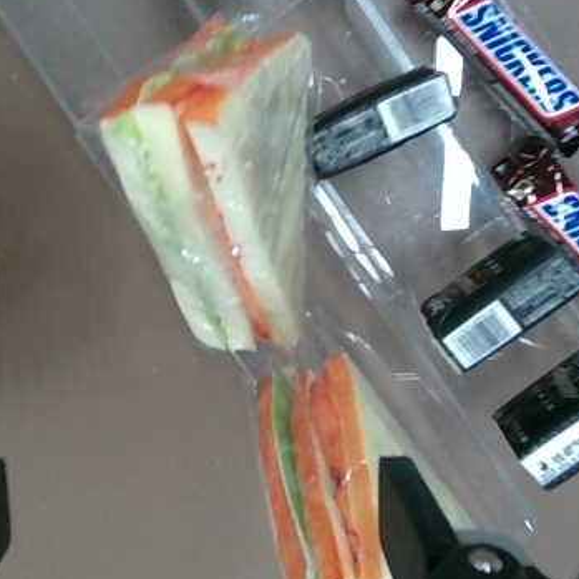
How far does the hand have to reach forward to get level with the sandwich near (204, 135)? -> Approximately 4.3 cm.
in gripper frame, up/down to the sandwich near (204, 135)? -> Up 8.1 cm.
